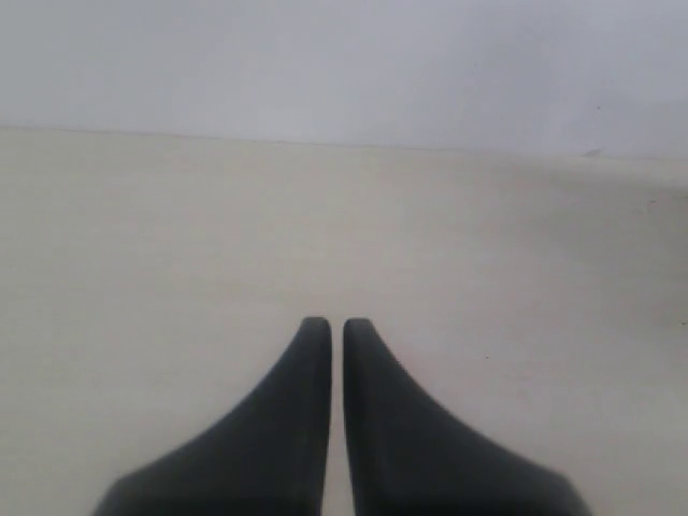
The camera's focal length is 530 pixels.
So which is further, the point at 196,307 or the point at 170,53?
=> The point at 170,53.
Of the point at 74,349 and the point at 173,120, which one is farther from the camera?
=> The point at 173,120.
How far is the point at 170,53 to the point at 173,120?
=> 7.3 cm.
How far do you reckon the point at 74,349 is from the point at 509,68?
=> 43.2 cm.
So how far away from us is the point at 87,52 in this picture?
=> 51.3 cm.
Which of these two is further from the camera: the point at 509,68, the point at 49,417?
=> The point at 509,68.
